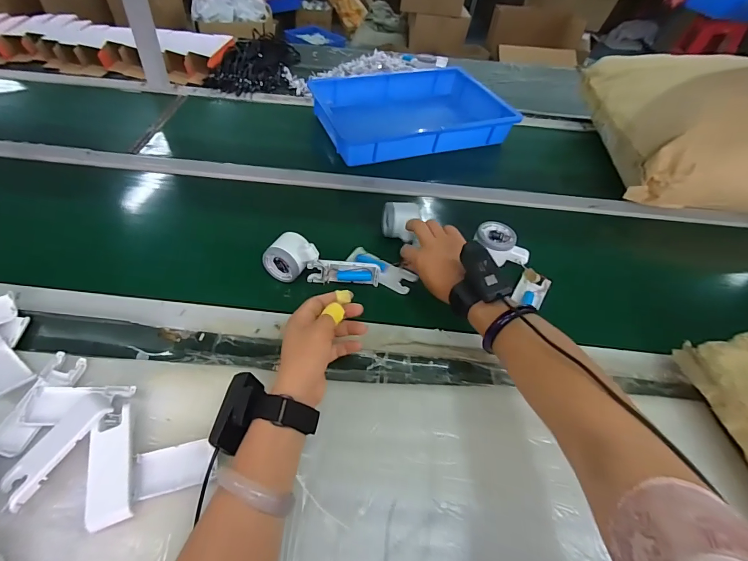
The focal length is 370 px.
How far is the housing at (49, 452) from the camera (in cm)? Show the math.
Edges: (106, 395), (6, 506)
True span ≈ 14.8 cm
Span in the image = √((106 - 6)² + (506 - 395)²) = 149 px
Distance from the camera = focal length × true span / span in the image = 370 × 14.8 / 149 = 36.8 cm
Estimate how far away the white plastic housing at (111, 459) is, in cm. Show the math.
Edges: (108, 412), (108, 527)
True span ≈ 11.0 cm
Span in the image = 527 - 412 = 115 px
Distance from the camera = focal length × true span / span in the image = 370 × 11.0 / 115 = 35.4 cm
